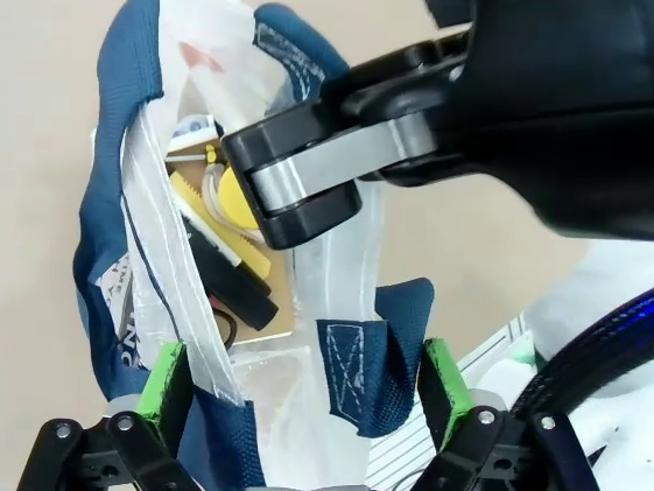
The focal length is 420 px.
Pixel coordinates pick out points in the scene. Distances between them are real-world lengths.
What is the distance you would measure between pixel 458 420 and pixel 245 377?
12.87 inches

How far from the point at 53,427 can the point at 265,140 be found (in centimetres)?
9.0

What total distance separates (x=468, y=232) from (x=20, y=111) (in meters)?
0.530

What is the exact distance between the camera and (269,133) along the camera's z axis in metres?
0.089

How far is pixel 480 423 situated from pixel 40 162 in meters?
0.377

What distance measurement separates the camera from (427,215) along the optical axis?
50.4cm

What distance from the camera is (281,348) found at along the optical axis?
411mm

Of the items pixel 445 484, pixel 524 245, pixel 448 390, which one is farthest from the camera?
pixel 524 245

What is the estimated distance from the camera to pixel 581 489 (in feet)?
0.230

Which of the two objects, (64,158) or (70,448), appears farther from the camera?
(64,158)

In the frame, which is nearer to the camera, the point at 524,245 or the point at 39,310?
the point at 39,310

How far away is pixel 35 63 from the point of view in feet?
0.969

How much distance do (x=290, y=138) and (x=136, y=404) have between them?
83 mm

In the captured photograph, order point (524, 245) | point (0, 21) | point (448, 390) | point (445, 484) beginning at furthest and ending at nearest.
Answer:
point (524, 245)
point (0, 21)
point (448, 390)
point (445, 484)

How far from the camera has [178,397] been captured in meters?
0.120

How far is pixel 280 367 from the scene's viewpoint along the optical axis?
0.409 metres

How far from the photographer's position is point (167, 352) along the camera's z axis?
127mm

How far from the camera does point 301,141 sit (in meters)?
0.092

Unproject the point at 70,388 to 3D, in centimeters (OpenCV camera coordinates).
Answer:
(-23.4, 13.2, 32.3)

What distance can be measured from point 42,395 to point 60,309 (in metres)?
0.086

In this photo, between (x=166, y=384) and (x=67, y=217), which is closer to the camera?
(x=166, y=384)

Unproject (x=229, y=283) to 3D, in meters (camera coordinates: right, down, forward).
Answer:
(-0.088, 0.034, 0.371)

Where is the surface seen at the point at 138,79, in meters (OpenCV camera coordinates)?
(-0.055, -0.049, 0.110)
